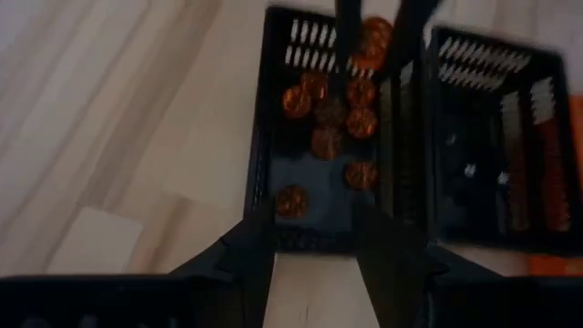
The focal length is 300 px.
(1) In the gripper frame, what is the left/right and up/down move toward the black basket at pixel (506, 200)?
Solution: Right by 168 millimetres, down by 55 millimetres
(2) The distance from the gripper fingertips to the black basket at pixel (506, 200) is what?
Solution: Approx. 216 millimetres
